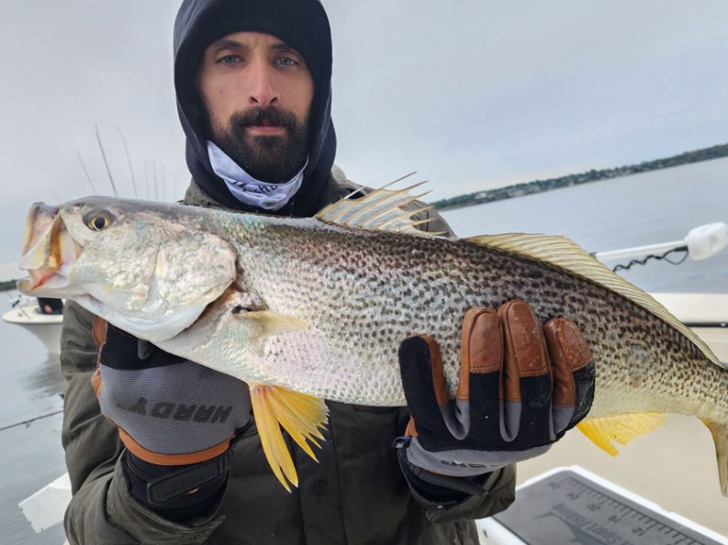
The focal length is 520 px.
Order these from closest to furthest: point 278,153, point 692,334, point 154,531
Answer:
point 154,531 → point 692,334 → point 278,153

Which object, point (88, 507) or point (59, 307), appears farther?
point (59, 307)

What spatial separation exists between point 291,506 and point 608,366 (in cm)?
122

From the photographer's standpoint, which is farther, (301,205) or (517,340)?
(301,205)

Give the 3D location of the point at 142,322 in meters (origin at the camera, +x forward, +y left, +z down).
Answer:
(1.67, 0.69, 0.16)

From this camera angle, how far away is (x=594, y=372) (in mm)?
1662

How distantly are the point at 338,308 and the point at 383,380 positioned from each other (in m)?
0.28

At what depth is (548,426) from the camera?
1667 millimetres

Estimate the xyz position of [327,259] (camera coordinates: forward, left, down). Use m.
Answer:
(1.78, 0.12, -0.04)

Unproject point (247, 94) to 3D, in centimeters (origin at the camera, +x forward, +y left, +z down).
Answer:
(241, 52, -80)

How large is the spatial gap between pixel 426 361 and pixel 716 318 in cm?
370

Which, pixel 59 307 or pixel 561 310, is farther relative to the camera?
pixel 59 307

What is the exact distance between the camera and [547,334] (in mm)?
1662

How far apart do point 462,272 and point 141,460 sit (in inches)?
45.8

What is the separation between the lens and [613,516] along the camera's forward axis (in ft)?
8.84

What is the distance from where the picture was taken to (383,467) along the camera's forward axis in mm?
1978

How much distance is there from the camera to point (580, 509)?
2806mm

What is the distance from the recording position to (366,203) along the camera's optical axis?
6.17ft

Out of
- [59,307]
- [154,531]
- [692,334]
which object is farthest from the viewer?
[59,307]

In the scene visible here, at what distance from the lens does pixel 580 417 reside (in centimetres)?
170

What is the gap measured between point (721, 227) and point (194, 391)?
509 centimetres

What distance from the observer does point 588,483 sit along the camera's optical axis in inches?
119

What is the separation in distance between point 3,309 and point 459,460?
82.9 metres
